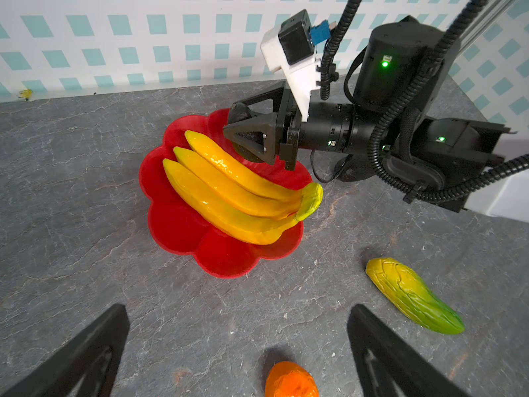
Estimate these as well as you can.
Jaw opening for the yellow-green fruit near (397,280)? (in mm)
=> Approximately 48 mm.
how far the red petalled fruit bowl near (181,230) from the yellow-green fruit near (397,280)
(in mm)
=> Around 306 mm, point to point.
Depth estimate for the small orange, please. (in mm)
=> It's about 247 mm away.
